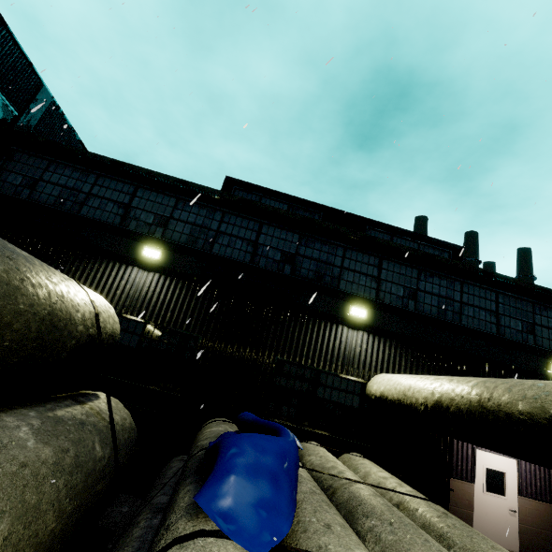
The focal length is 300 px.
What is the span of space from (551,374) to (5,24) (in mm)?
25816

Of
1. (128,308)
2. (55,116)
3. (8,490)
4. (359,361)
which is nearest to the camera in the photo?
(8,490)

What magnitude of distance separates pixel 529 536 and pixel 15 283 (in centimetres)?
1462

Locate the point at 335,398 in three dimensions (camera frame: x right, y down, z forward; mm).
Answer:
(1550, 3203, 8034)

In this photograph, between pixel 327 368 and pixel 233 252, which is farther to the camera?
pixel 233 252

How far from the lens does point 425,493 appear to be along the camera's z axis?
7.60 meters

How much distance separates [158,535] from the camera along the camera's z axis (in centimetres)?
250

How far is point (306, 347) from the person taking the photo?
8.14 m

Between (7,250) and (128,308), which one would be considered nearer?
(7,250)

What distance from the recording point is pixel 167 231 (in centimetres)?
860

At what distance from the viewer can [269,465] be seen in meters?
2.97

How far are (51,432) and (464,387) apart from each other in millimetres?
5811

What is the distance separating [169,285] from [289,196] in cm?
705

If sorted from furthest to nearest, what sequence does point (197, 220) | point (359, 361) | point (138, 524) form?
point (197, 220), point (359, 361), point (138, 524)

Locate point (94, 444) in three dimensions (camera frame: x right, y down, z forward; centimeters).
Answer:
(-238, 221, 392)

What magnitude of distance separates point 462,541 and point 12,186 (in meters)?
12.2

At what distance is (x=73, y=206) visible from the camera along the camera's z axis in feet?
27.4

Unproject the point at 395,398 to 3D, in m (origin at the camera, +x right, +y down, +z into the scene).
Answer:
(2.60, 2.66, 6.71)

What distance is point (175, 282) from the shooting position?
26.5ft

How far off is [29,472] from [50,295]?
1901 mm

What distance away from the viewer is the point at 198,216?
888 centimetres

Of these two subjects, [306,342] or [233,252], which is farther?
[233,252]

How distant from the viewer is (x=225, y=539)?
7.10ft
